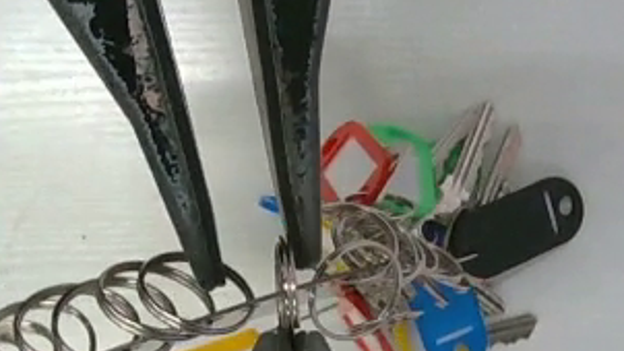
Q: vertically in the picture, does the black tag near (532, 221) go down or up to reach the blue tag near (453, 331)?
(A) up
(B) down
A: (B) down
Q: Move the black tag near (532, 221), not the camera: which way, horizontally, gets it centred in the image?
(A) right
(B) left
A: (B) left
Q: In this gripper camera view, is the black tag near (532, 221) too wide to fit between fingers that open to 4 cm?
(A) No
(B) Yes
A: (A) No
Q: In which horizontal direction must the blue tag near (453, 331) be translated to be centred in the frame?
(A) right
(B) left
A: (B) left
